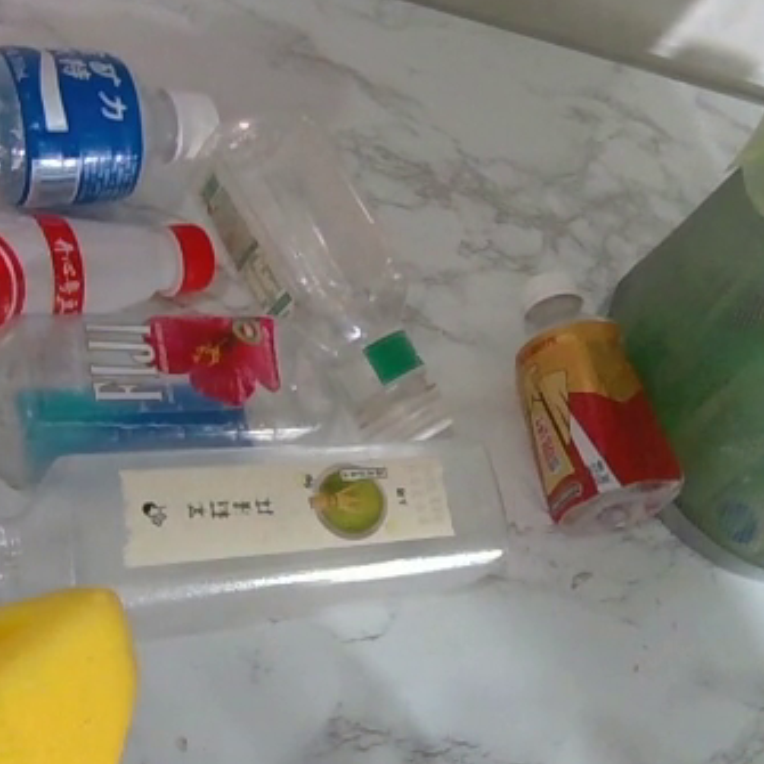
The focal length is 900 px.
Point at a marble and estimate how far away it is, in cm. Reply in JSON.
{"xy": [603, 719], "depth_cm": 41.0}
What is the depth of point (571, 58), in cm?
66.2
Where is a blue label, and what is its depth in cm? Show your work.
Location: (76, 96)
Opposite edges: (66, 51), (82, 201)
Apparent span = √((82 − 66)² + (201 − 51)²) = 151 px
Physical span ≈ 5.9 cm
Depth = focal length × physical span / apparent span = 900 × 5.9 / 151 = 35.2 cm
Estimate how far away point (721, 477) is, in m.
0.444
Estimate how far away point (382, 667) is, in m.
0.370
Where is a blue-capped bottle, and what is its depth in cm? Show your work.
Location: (60, 386)
Opposite edges: (83, 318), (102, 452)
Apparent span = √((102 − 83)² + (452 − 318)²) = 135 px
Physical span ≈ 4.8 cm
Depth = focal length × physical span / apparent span = 900 × 4.8 / 135 = 32.0 cm
